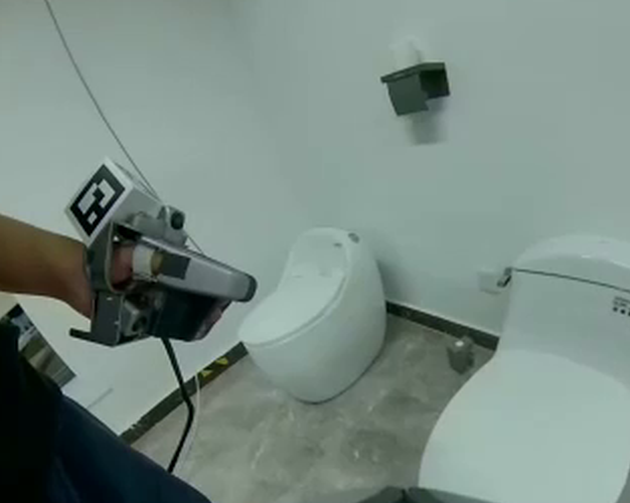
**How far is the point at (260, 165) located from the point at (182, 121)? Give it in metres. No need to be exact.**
approx. 0.48 metres

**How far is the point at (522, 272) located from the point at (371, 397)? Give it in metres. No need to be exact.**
approx. 0.85 metres

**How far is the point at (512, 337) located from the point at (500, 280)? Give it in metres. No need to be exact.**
approx. 0.15 metres

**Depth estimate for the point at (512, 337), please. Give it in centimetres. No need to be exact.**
approx. 61 centimetres

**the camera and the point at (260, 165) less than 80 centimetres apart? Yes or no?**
no

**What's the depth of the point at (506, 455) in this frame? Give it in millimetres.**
approx. 361 millimetres

